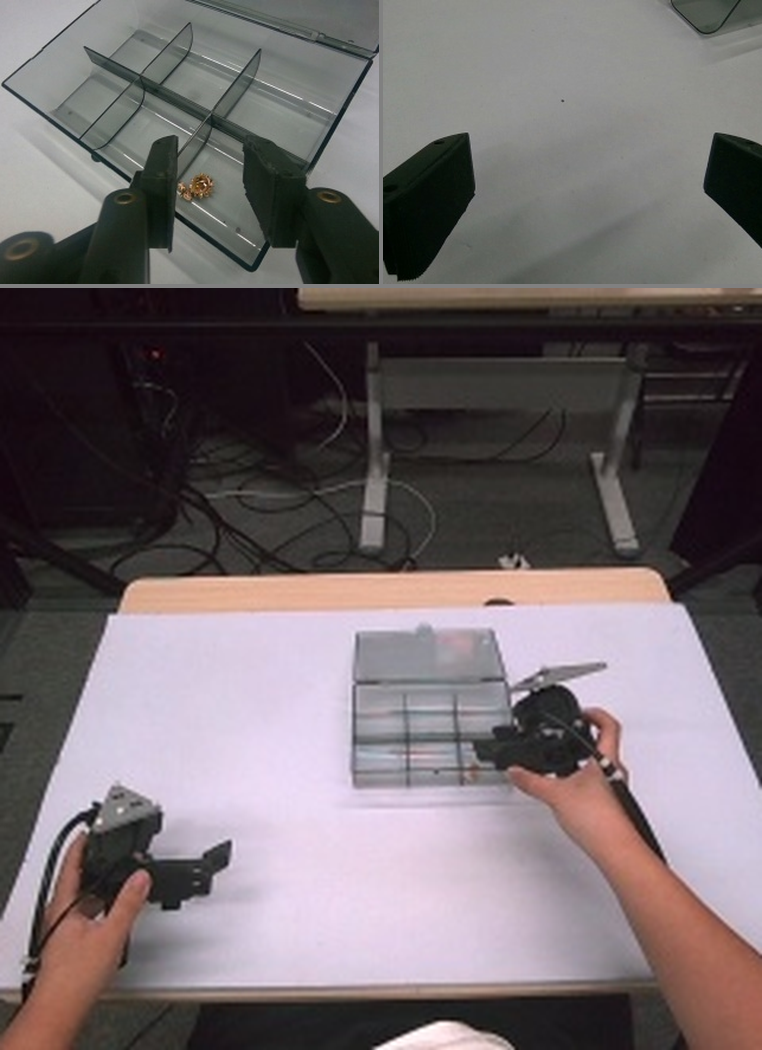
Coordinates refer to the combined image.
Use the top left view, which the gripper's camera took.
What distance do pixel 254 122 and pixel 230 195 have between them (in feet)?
0.176

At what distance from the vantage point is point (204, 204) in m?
0.154

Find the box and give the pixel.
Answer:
(329, 118)

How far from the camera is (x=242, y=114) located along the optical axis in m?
0.179

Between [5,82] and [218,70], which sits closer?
[5,82]

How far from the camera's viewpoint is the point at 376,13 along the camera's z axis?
8.06 inches

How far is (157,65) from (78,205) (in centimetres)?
10.9

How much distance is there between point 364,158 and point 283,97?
0.062 meters

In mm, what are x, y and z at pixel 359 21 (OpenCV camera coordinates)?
(135, -95, 203)

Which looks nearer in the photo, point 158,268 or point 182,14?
point 158,268

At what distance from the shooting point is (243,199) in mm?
152

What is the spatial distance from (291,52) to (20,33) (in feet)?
0.858

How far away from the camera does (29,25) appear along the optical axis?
10.40 inches

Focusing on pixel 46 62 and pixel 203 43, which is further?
pixel 203 43

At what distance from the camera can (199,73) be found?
0.201 m

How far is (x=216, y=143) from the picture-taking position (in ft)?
0.552

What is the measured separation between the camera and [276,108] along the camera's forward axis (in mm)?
177

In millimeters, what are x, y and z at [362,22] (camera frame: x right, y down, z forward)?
(136, -94, 202)
